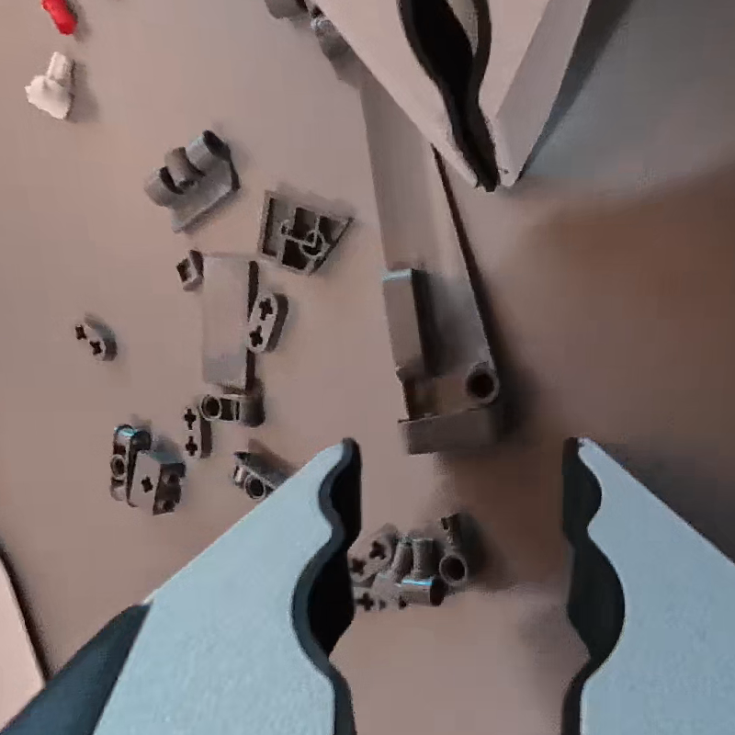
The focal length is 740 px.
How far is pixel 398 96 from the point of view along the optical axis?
142mm

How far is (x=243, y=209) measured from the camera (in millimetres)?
204

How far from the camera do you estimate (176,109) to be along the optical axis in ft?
0.712

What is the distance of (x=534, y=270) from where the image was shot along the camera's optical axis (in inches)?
6.19

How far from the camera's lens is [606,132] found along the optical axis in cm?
15.0

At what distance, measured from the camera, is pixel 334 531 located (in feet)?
0.343

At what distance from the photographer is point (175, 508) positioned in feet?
0.723

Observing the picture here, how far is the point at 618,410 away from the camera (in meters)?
0.145

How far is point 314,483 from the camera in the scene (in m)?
0.118

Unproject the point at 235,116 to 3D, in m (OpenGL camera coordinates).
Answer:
(-0.030, 0.057, -0.205)
